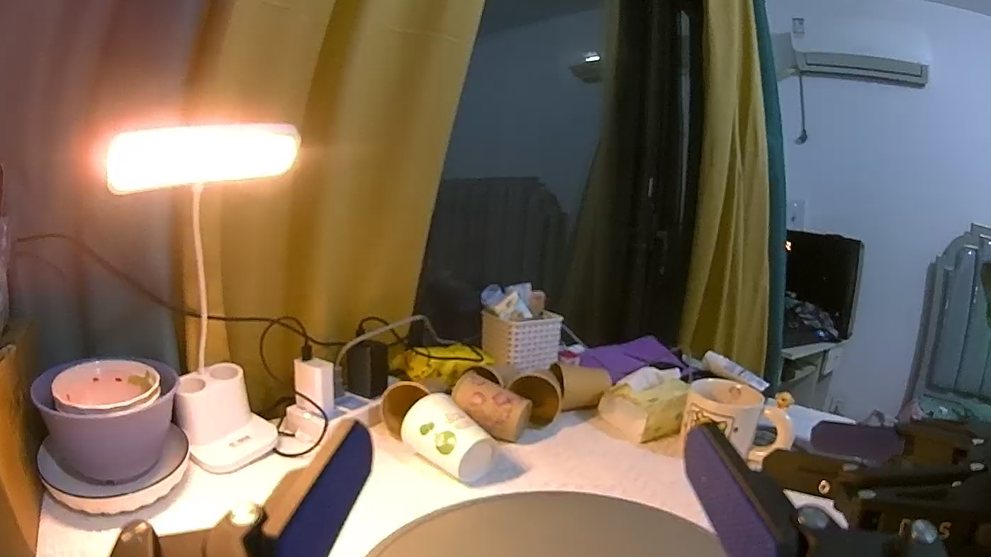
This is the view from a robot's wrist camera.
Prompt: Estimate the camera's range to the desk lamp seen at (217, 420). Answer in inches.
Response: 14.1 in

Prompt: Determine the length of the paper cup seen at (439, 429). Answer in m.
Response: 0.101 m

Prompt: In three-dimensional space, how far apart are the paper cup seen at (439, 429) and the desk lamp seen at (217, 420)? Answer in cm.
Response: 23.9 cm

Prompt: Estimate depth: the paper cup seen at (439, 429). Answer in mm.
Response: 411 mm

